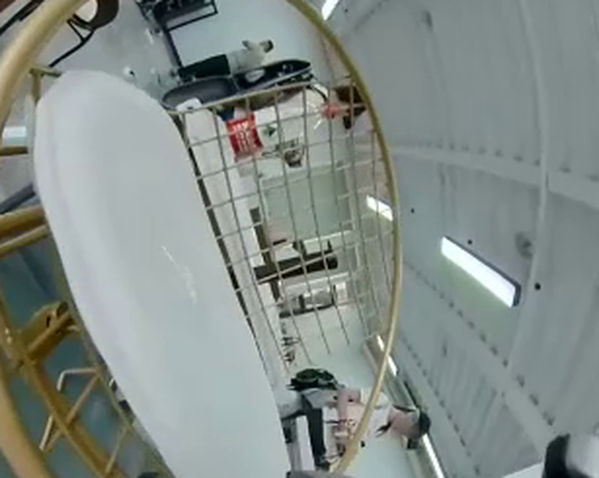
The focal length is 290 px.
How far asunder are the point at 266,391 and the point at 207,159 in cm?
38.8

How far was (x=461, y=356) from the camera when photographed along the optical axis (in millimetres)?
3590

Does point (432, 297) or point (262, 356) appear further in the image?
point (432, 297)

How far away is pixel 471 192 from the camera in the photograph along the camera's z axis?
124.02 inches

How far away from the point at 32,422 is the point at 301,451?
1103 mm

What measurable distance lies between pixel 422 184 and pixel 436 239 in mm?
727

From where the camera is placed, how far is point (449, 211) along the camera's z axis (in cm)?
363.0

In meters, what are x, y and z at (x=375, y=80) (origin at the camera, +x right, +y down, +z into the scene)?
(1.171, -2.344, 4.534)

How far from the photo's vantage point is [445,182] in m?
3.586

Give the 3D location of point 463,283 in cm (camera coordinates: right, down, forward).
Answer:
(197.7, 43.8, 353.9)

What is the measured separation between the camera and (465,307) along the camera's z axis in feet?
11.607

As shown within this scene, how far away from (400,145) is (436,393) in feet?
12.165

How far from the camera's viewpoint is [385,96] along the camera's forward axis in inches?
174.08

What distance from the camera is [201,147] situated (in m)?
0.495

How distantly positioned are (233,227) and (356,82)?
30.8cm

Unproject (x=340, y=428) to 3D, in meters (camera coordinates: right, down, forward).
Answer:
(0.309, 1.121, 1.597)

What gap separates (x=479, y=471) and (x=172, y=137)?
4.631 meters

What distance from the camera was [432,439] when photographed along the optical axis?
4126mm

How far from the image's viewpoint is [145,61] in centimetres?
312.2
